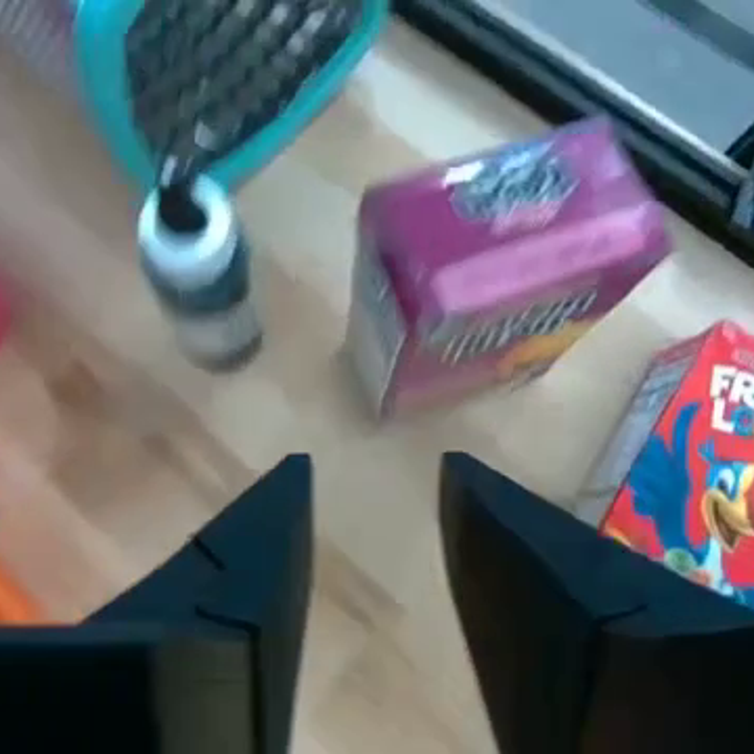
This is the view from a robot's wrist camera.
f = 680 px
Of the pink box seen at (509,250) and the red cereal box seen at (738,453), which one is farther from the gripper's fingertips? red cereal box
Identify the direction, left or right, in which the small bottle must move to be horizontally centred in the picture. right
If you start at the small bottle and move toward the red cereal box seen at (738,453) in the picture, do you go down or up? down
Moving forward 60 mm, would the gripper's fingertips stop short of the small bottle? Yep
